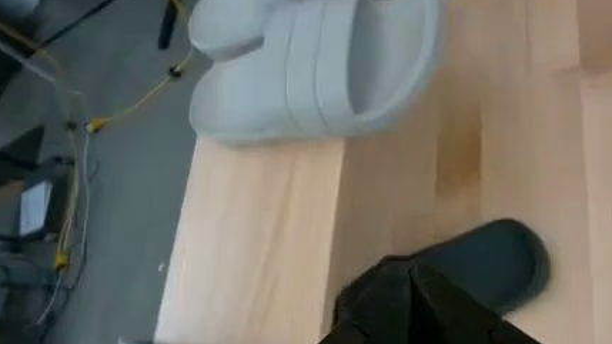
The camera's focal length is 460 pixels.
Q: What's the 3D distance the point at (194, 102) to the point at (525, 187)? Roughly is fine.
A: 0.32m
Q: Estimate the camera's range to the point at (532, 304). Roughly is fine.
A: 0.36m
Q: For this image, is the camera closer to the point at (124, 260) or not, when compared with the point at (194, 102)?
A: No
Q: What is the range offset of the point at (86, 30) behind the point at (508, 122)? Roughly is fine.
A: 3.19m
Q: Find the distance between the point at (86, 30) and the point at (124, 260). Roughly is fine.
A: 2.10m
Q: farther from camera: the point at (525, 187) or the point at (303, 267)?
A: The point at (525, 187)
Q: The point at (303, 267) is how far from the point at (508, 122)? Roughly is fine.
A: 0.25m
